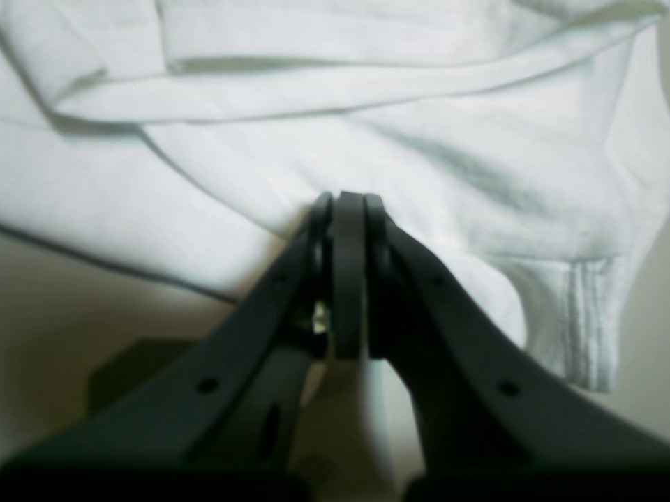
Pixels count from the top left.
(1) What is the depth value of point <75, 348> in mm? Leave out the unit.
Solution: 109
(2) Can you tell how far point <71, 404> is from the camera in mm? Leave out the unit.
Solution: 111
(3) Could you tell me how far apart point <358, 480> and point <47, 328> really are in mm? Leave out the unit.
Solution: 104
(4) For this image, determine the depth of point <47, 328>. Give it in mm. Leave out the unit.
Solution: 109
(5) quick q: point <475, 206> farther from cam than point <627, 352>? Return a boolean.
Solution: False
